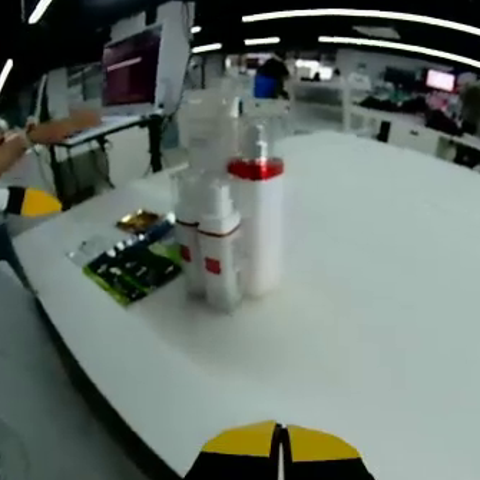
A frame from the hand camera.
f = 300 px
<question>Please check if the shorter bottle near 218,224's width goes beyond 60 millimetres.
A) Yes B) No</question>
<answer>B) No</answer>
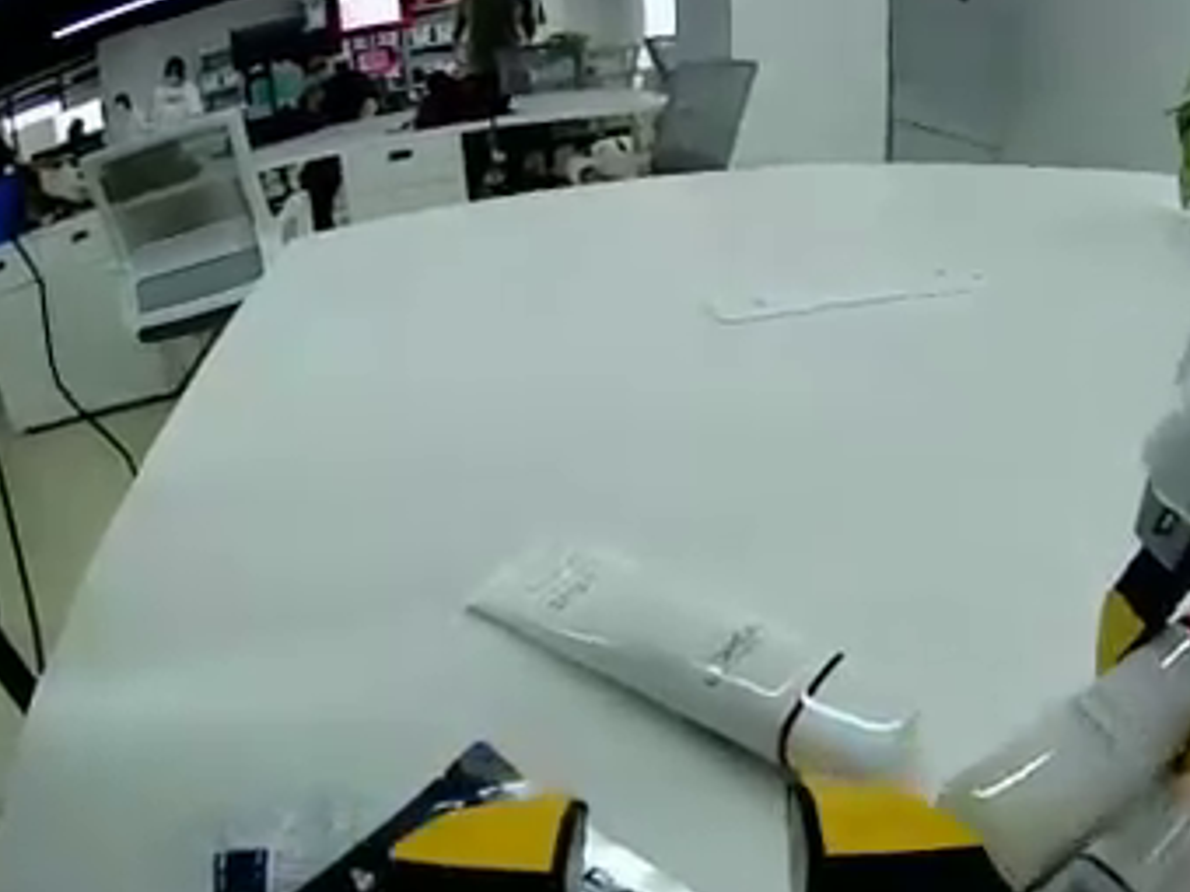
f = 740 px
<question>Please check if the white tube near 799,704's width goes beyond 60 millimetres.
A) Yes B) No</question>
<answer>B) No</answer>
